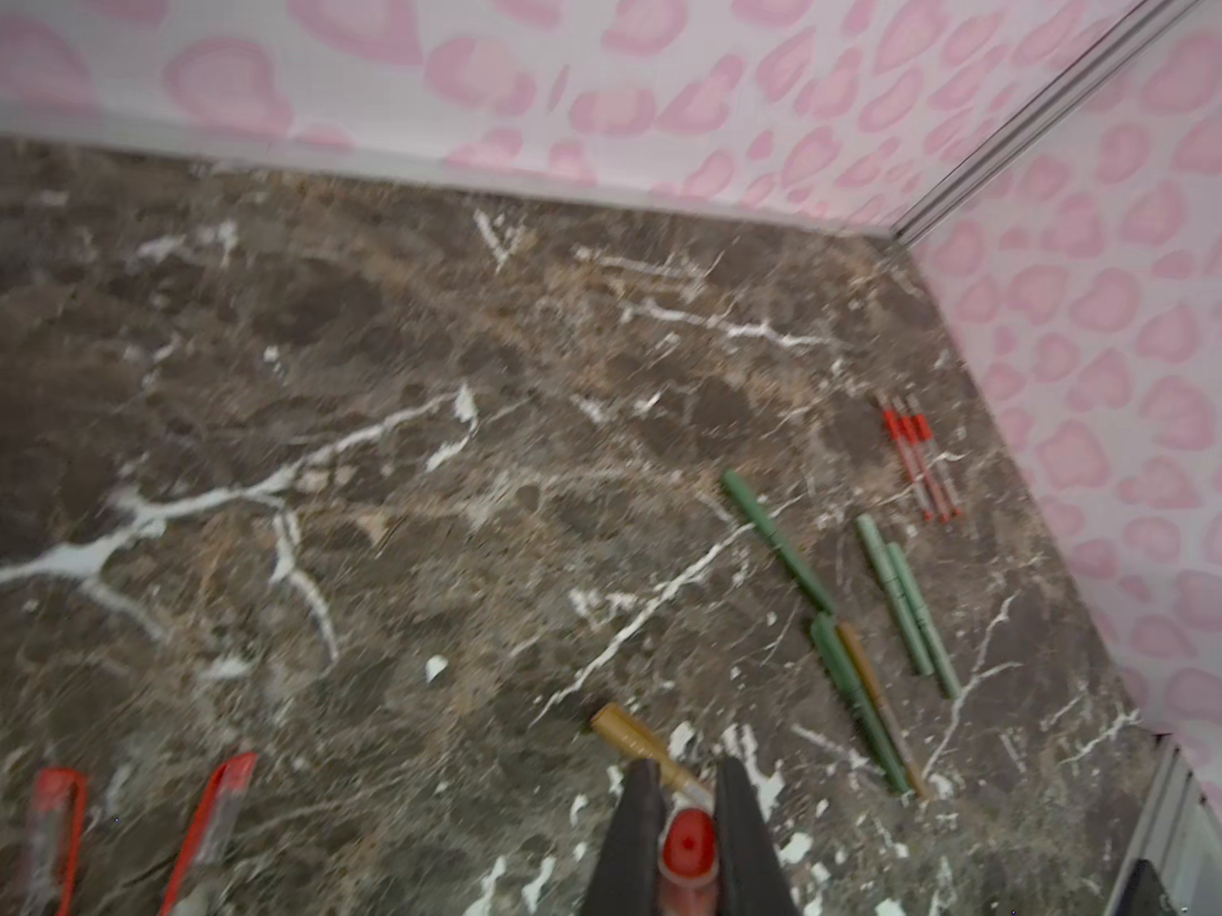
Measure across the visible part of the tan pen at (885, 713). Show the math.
True size: about 14.4 cm
Opposite edges: (841, 622), (927, 799)
Size in the image = sqrt((927 - 841)^2 + (799 - 622)^2) = 197 px
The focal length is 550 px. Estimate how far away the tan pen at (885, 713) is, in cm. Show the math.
Distance from the camera = focal length * true size / size in the image = 550 * 14.4 / 197 = 40.2 cm
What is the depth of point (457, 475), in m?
0.319
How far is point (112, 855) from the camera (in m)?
0.200
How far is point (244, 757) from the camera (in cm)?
22.4
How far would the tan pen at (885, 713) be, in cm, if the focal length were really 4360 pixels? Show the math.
Distance from the camera = focal length * true size / size in the image = 4360 * 14.4 / 197 = 318.7 cm
